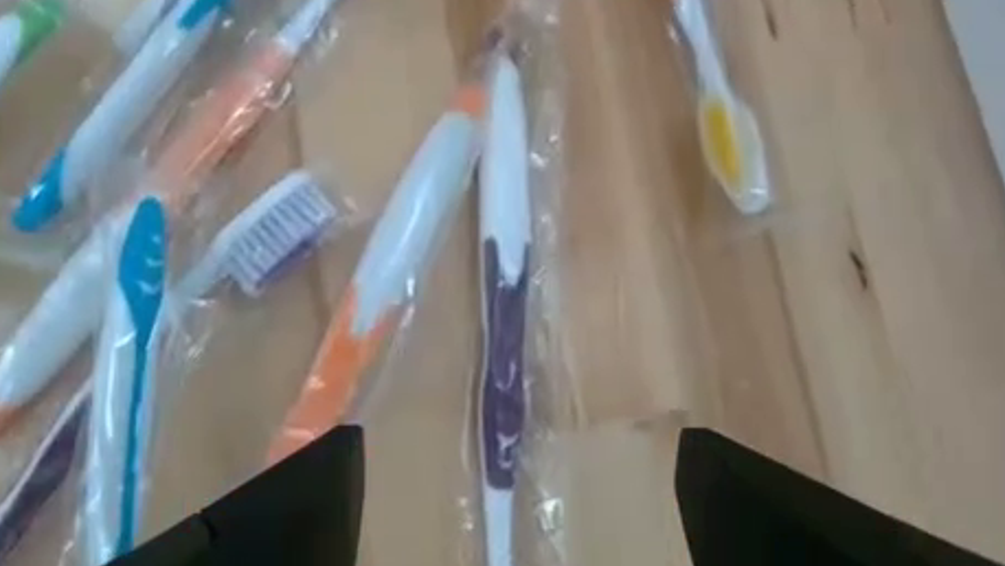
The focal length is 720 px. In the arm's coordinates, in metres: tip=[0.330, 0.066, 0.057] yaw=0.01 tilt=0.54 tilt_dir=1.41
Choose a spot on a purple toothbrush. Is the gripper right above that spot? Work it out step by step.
Purple toothbrush: at (501, 354)
Spot straight below the gripper: (470, 455)
Gap right in the image ~ 0.007 m
Gap up in the image ~ 0.025 m
Image right, in the arm's axes = (cos(yaw), sin(yaw)) = (cos(0.01), sin(0.01)) = (1.000, 0.010)
Image up, in the arm's axes = (-sin(yaw), cos(yaw)) = (-0.010, 1.000)
Move = gap right * image right + gap up * image up = 0.007 * (1.000, 0.010) + 0.025 * (-0.010, 1.000) = (0.007, 0.025) m
Goal = tip + move = (0.330, 0.066) + (0.007, 0.025) = (0.337, 0.091) m
Distance to move = sqrt(0.007**2 + 0.025**2) = 0.026 m
Lined up (within 0.02 m)? 0.026 >= 0.02, so no
